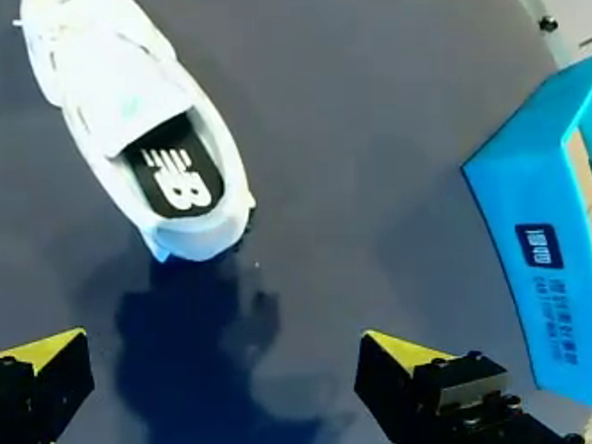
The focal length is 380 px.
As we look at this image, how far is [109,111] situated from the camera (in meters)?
0.203

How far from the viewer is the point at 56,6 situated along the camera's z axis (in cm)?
18.9

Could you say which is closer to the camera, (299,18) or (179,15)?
(179,15)

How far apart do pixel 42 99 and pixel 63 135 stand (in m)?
0.043

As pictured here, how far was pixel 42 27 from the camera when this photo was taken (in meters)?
0.186

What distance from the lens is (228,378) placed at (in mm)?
315

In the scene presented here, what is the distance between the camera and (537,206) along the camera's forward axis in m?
0.321

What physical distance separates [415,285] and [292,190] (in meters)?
0.163

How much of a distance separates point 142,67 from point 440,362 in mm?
228

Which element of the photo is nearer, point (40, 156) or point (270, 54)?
point (40, 156)

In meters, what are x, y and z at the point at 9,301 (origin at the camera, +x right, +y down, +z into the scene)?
(-0.246, 0.076, 0.255)

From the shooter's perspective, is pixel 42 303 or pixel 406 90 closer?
pixel 42 303

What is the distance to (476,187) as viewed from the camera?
1.272 feet

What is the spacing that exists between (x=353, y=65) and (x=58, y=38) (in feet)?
0.895

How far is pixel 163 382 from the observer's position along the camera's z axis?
0.298 meters

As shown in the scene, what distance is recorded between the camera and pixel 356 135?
13.93 inches

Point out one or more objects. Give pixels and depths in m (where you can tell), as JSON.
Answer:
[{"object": "box", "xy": [576, 228]}, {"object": "shoe", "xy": [140, 108], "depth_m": 0.204}]

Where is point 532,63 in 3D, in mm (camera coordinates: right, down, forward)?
(370, -224, 452)
